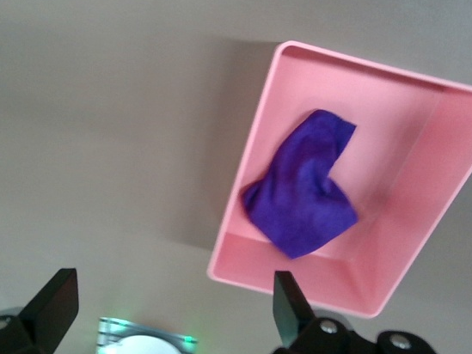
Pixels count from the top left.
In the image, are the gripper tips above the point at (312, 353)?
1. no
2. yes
2
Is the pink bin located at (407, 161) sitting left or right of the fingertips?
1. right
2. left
1
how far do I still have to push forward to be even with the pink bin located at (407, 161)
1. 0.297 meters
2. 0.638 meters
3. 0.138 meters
1
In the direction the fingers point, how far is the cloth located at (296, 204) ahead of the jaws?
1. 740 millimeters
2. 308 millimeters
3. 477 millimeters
2
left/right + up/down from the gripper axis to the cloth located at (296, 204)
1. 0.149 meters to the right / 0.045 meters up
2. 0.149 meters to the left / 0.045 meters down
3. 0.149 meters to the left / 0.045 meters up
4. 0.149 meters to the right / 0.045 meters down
4
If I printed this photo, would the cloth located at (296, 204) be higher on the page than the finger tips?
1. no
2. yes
2
